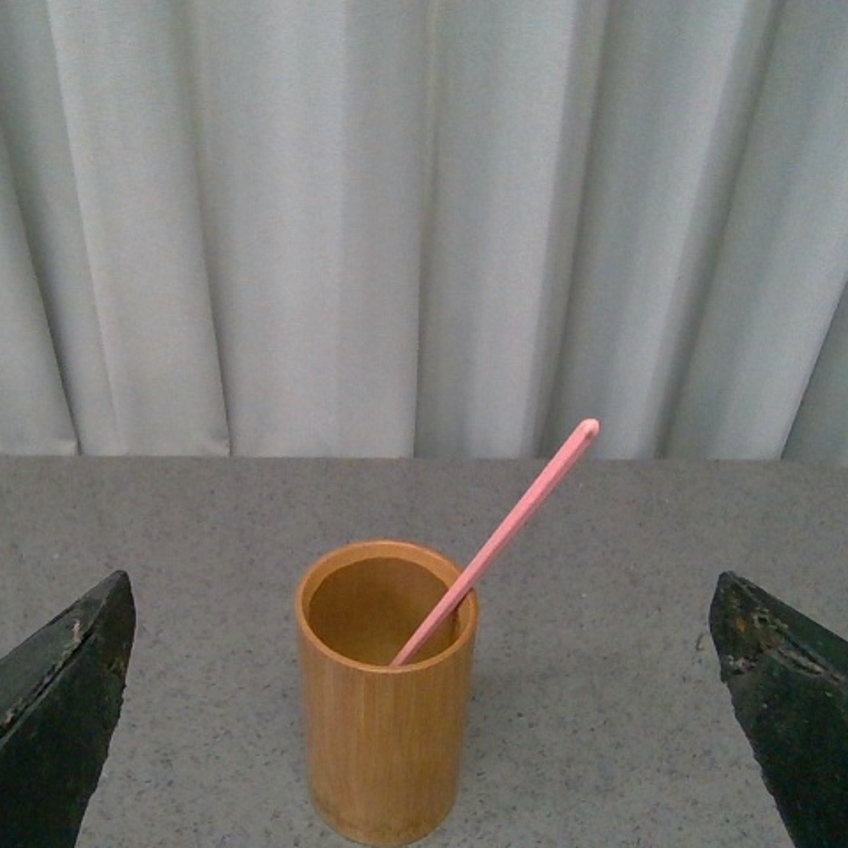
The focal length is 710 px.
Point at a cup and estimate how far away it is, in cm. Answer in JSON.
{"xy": [382, 725], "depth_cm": 29.2}
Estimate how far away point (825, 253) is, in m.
0.559
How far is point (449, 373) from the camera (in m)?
0.646
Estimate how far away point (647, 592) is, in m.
0.494
